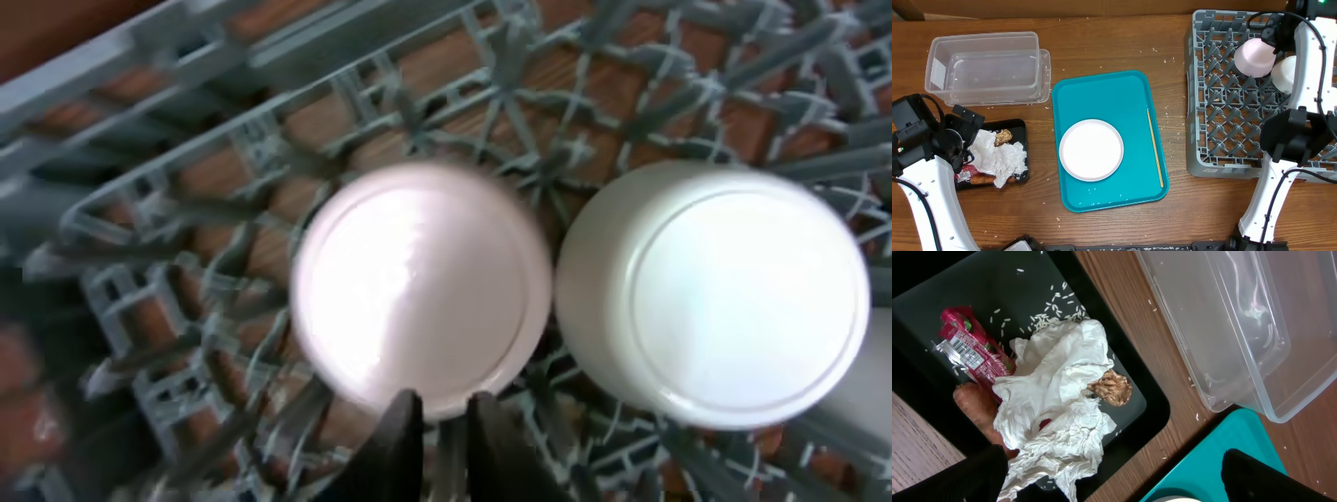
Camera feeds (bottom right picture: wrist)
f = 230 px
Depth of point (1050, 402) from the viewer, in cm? ~22.5 cm
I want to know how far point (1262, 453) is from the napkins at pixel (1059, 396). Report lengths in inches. ~14.6 in
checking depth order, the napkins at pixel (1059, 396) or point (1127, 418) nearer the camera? the napkins at pixel (1059, 396)
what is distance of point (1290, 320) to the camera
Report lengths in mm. ~376 mm
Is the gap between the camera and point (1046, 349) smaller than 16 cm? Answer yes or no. no
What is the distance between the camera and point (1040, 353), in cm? ~20.9 cm
